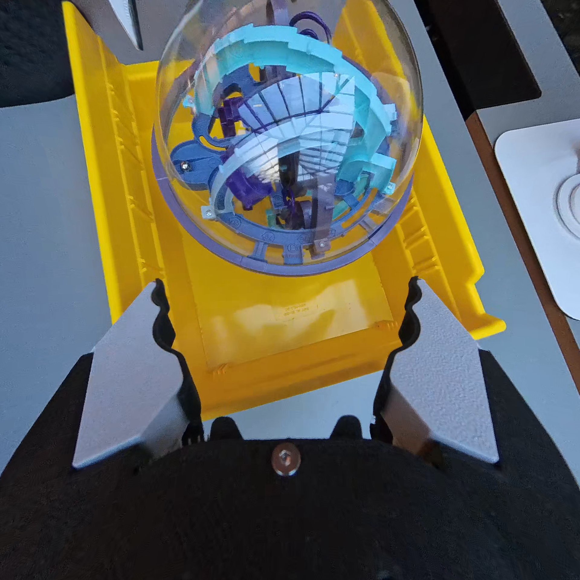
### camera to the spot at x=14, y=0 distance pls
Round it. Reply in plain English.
The spot at x=14, y=0 is at a depth of 25 centimeters.

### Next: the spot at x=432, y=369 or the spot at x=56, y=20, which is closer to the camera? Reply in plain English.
Of the spot at x=432, y=369 and the spot at x=56, y=20, the camera is closer to the spot at x=432, y=369.

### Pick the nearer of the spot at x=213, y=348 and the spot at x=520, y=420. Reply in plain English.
Between the spot at x=520, y=420 and the spot at x=213, y=348, the nearer to the camera turns out to be the spot at x=520, y=420.

